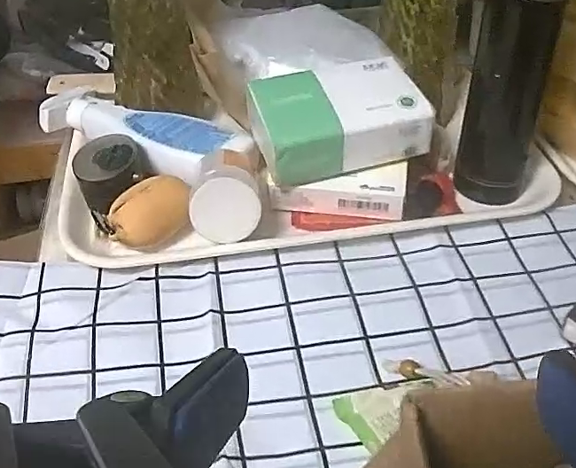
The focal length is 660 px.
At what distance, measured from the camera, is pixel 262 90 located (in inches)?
20.83

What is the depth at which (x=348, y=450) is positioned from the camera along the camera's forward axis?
37.9 cm

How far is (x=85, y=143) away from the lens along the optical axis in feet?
2.00

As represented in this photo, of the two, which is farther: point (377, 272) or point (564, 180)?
point (564, 180)

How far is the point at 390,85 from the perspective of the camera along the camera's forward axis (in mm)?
528

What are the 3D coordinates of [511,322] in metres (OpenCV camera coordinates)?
(0.160, 0.065, 0.453)

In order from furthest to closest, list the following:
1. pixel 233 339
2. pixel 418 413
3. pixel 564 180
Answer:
pixel 564 180, pixel 233 339, pixel 418 413

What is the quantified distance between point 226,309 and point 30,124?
0.50 meters

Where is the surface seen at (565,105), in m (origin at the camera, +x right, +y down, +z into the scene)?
(0.255, -0.119, 0.562)

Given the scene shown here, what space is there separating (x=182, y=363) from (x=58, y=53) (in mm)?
520

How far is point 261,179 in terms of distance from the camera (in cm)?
53.1

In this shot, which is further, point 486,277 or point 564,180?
point 564,180

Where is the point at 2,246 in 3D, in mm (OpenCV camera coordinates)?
(-413, 21, 883)

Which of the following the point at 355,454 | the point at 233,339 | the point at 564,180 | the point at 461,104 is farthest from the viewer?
the point at 461,104

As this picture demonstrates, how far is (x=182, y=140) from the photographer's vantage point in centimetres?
55.8

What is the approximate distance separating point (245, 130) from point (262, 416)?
0.26 m

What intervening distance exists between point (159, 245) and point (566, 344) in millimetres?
317

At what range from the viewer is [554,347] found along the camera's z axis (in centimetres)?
43.2

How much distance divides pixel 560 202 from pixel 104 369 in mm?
414

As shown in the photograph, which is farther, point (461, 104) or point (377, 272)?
point (461, 104)

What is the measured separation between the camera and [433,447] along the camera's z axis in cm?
21.8

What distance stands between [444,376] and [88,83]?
49.4 cm

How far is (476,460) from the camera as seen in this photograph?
22.6 cm
